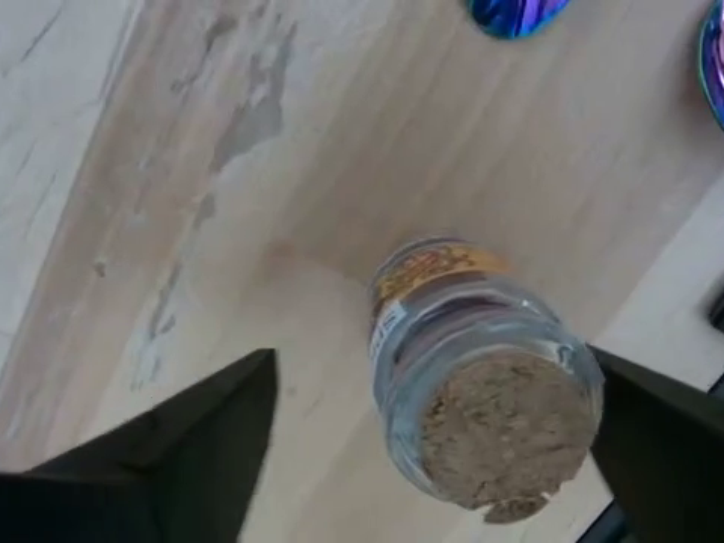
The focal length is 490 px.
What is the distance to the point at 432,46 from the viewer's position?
0.381 ft

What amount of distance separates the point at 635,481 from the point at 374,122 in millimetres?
94

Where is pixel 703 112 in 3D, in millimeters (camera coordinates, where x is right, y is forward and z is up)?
(89, 124, 42)

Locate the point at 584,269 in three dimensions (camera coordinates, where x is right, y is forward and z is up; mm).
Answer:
(64, 138, 1)

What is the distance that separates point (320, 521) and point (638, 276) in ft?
0.418

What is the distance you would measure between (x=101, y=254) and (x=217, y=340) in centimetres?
3.8

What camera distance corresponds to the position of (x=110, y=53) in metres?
0.113

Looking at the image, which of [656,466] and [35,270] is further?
[35,270]

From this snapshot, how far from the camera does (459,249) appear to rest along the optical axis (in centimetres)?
12.6

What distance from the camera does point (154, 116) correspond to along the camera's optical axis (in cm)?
11.8

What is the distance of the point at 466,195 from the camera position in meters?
0.129

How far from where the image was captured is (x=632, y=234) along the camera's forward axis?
0.444 feet

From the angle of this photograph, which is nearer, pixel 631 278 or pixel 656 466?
pixel 656 466

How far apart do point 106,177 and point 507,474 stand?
0.114m

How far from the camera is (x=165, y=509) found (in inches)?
2.43

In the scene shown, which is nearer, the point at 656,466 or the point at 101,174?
the point at 656,466

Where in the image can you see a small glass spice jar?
(480,376)

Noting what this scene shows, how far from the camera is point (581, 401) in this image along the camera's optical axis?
0.291 feet
